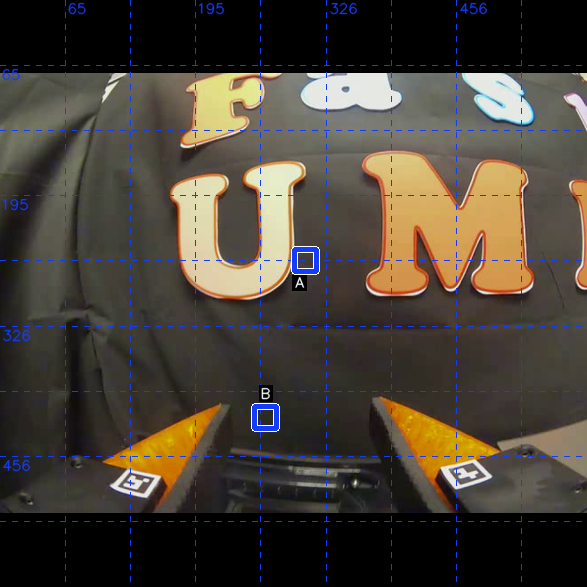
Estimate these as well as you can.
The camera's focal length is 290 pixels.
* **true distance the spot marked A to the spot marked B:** 0.404 meters
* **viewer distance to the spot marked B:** 0.603 meters
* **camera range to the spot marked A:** 0.546 meters
